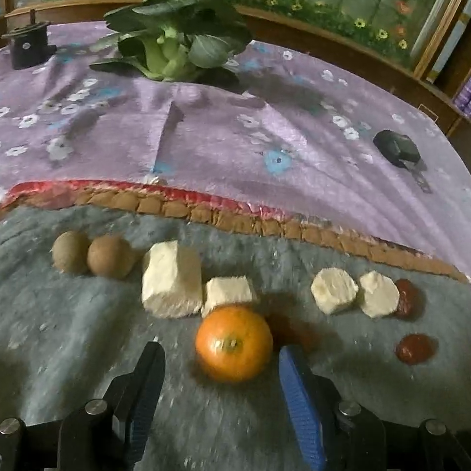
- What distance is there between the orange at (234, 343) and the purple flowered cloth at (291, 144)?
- Roughly 20.8 cm.
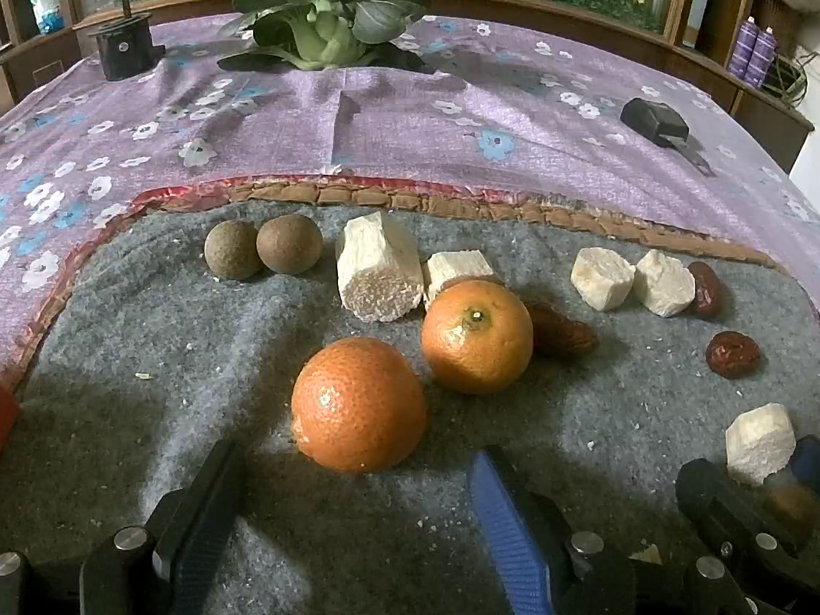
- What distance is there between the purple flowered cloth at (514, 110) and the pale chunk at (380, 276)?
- Roughly 21.0 cm.
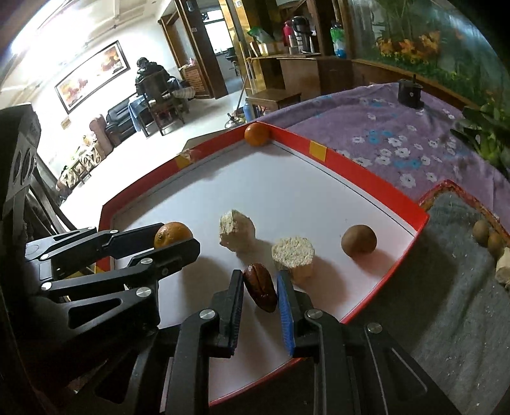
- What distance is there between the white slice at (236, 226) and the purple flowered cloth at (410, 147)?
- Roughly 27.6 cm.
